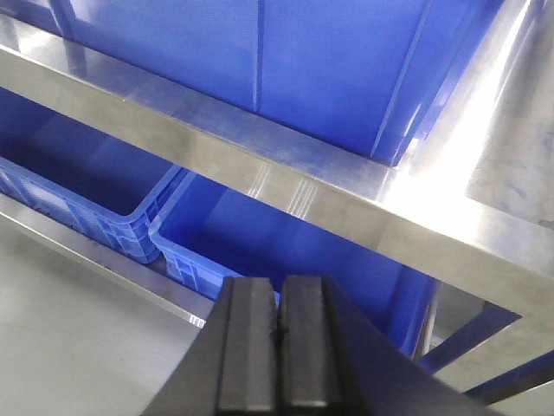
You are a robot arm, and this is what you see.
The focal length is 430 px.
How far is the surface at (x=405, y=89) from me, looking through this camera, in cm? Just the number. 27.4
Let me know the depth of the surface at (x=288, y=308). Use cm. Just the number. 10.4
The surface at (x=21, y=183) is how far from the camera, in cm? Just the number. 75.3
